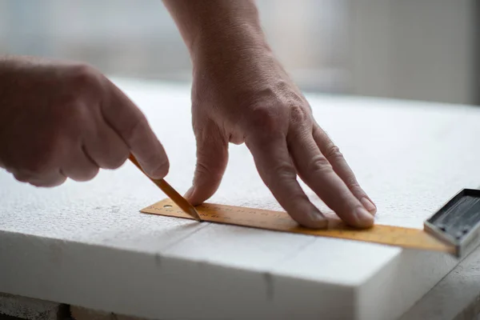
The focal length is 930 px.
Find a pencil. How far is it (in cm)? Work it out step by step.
Position in the image: (171, 193)
Edge pixels: (129, 156), (201, 220)
Size in pixels = √((201 - 129)² + (220 - 156)²) = 96 px
True size ≈ 7.2 cm
Distance = focal length × true size / size in pixels = 930 × 7.2 / 96 = 69.8 cm
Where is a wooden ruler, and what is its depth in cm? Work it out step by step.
Position in the image: (292, 227)
Edge pixels: (141, 210), (453, 246)
Size in pixels = √((453 - 141)² + (246 - 210)²) = 314 px
True size ≈ 22.7 cm
Distance = focal length × true size / size in pixels = 930 × 22.7 / 314 = 67.2 cm
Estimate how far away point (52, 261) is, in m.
0.660
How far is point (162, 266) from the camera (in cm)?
62.5
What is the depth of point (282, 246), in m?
0.634
